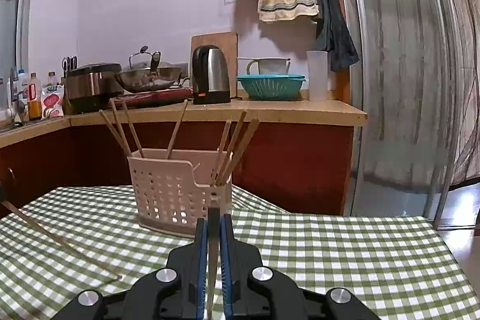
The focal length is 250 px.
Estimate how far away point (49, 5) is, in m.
1.21
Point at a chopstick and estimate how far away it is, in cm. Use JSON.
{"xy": [177, 125], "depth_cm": 46.2}
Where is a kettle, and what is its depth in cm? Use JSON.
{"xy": [209, 73], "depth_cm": 89.3}
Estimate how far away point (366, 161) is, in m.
1.39
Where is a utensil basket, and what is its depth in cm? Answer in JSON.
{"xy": [173, 190], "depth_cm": 42.2}
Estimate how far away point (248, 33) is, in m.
1.17
